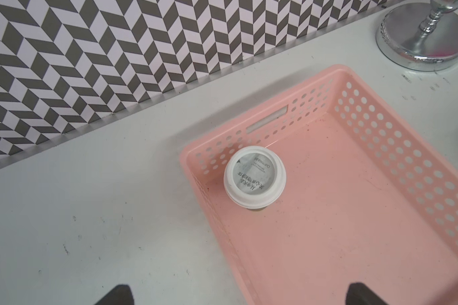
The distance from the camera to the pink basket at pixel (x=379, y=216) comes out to 0.301 metres.
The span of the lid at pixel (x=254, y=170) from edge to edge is 0.069 metres.
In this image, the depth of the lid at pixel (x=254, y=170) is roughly 0.267 metres.
